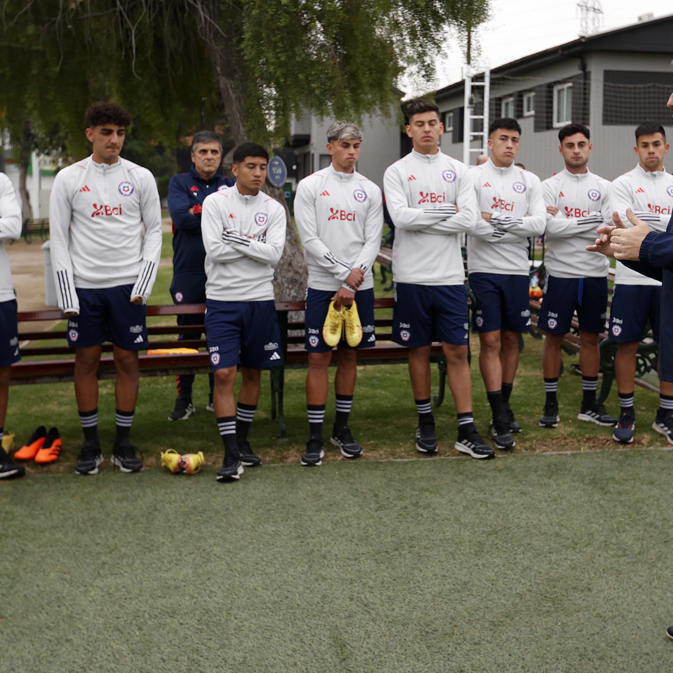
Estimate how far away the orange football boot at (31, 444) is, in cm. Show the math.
Edge pixels: (45, 426), (14, 459)
Actual size ≈ 26.4 cm
Apparent size = √((45 - 14)² + (459 - 426)²) = 45 px
Focal length ≈ 880 px
Depth = focal length · actual size / apparent size = 880 · 26.4 / 45 = 516.3 cm
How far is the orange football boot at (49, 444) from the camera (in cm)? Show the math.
Edge pixels: (56, 427), (37, 463)
Actual size ≈ 24.3 cm
Apparent size = √((56 - 37)² + (463 - 427)²) = 41 px
Depth = focal length · actual size / apparent size = 880 · 24.3 / 41 = 521.6 cm
